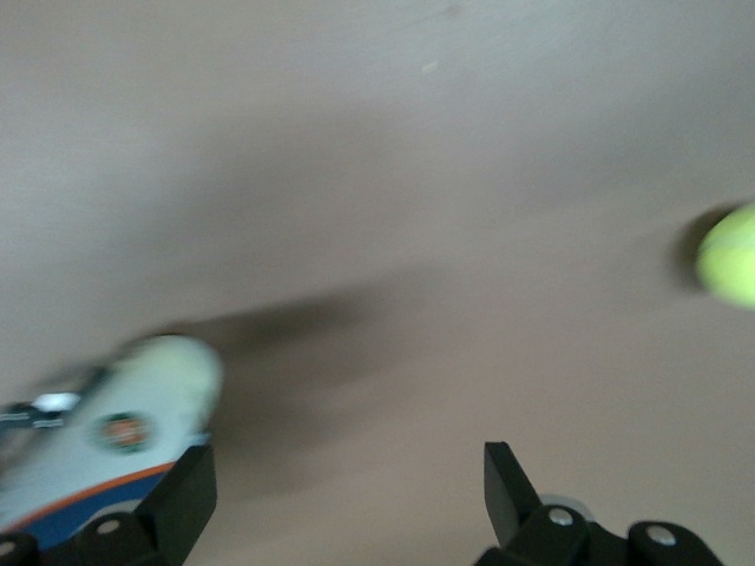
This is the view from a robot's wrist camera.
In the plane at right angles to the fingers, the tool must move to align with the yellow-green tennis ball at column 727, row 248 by 24 centimeters right and 7 centimeters up.
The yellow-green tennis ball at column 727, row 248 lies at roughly 30 centimeters from the camera.
